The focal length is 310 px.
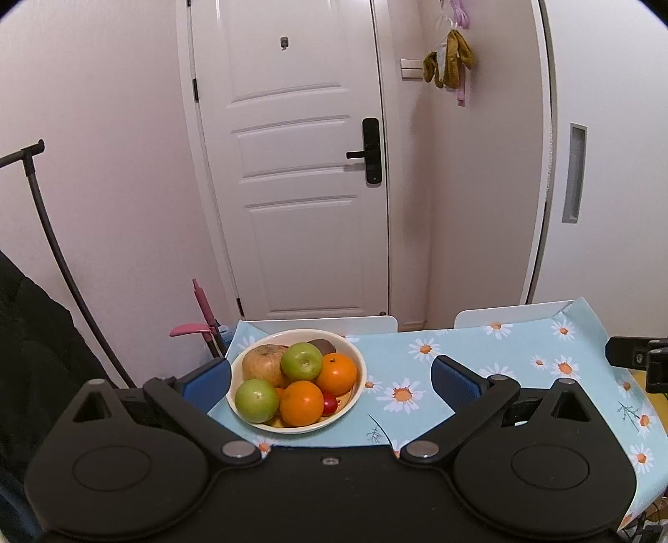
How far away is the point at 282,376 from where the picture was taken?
0.407 meters

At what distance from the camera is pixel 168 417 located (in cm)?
7.2

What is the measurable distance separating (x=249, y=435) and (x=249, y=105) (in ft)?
4.015

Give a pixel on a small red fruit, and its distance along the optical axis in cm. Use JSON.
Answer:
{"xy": [330, 403], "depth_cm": 38.6}

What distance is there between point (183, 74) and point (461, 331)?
1.407 metres

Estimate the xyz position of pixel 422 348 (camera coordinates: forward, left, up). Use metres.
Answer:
(0.497, -0.152, -0.099)

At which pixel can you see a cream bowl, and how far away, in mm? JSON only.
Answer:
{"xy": [355, 359], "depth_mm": 455}

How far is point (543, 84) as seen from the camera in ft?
1.169

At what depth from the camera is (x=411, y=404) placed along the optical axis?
40.3 centimetres

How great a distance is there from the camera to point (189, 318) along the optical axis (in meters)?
1.185

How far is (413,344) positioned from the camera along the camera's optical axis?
0.506 metres

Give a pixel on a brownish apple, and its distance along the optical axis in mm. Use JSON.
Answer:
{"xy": [264, 364], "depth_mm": 404}

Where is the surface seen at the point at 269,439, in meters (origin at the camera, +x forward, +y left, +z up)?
(0.370, 0.080, -0.198)

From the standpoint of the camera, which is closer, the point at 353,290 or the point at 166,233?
the point at 166,233

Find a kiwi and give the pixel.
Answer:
(322,345)

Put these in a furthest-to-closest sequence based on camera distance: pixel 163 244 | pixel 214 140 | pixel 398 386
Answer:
pixel 214 140
pixel 163 244
pixel 398 386

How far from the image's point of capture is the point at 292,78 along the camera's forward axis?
1.040 metres

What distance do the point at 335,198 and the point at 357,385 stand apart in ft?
3.368

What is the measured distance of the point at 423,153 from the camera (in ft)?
3.839

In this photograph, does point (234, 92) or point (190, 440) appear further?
point (234, 92)

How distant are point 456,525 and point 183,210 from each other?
1.337 meters
